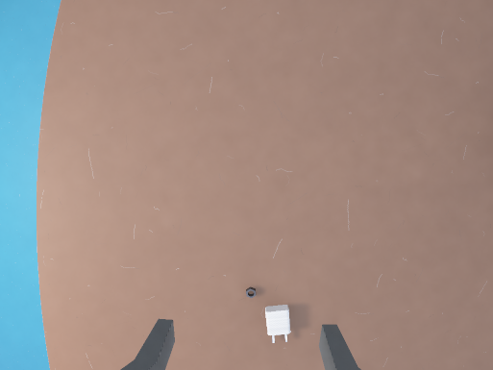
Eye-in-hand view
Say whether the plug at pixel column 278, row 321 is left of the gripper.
No.
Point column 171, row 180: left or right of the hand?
Left.
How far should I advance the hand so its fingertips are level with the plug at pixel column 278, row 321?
Approximately 28.5 cm.
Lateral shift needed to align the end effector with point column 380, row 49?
Right by 15.8 cm.
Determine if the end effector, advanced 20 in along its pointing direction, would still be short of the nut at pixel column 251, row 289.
No.
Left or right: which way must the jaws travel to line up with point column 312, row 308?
Right.
